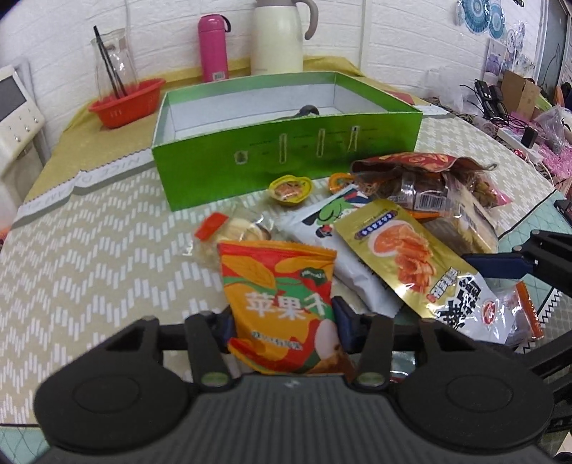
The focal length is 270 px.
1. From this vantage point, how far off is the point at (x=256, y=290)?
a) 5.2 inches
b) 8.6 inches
a)
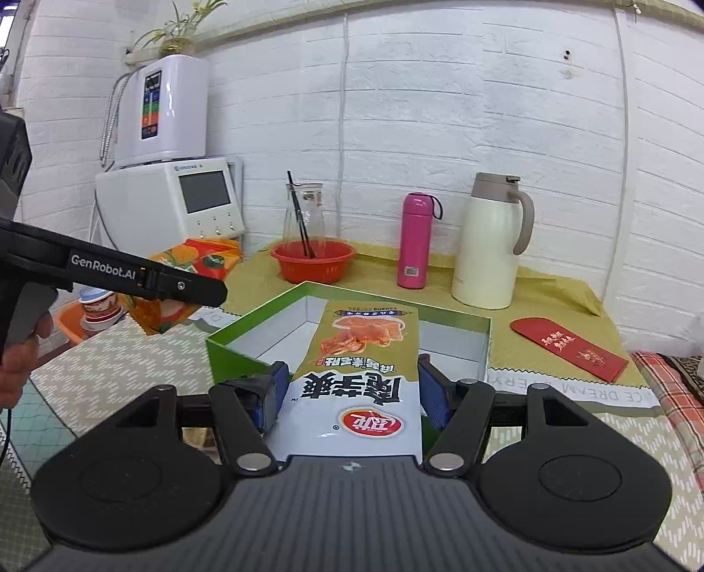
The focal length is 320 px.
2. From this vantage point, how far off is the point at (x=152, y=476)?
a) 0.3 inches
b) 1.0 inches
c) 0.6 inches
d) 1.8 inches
d)
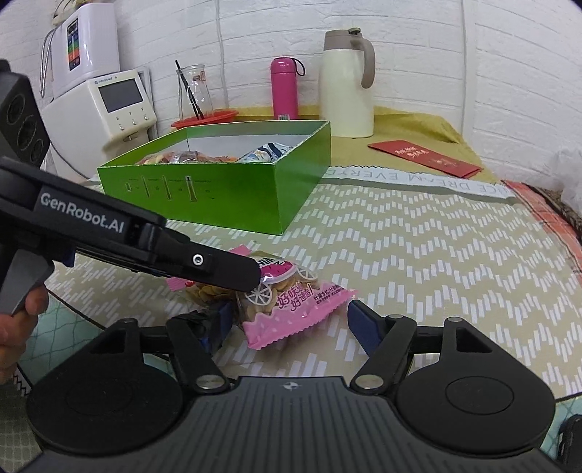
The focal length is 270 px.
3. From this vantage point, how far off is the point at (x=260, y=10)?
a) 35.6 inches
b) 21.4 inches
b)
